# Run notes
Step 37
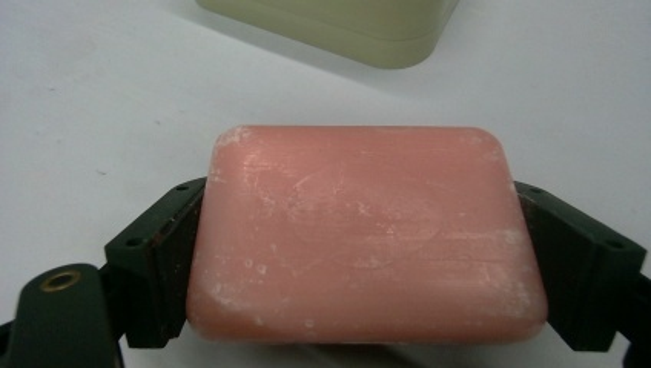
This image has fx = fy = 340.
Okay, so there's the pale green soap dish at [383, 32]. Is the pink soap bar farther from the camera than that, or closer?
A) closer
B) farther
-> A) closer
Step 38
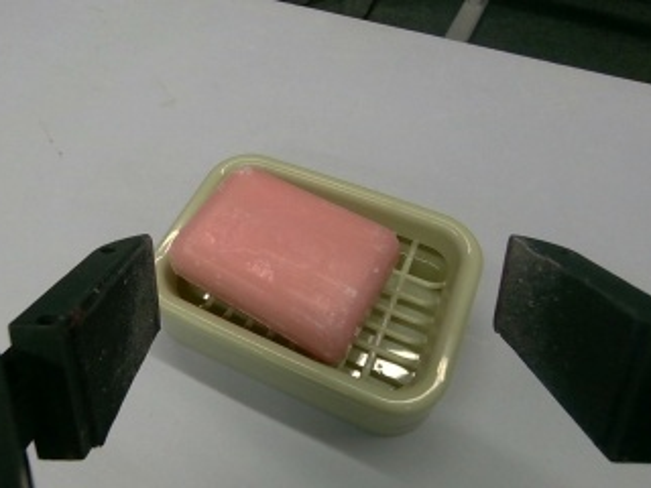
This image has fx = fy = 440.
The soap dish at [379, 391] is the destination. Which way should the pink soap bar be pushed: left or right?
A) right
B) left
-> A) right
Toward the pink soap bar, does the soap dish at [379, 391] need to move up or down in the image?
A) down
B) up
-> B) up
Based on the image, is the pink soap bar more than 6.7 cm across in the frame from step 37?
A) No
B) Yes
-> A) No
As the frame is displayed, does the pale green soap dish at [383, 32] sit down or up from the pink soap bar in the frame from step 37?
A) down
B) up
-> B) up
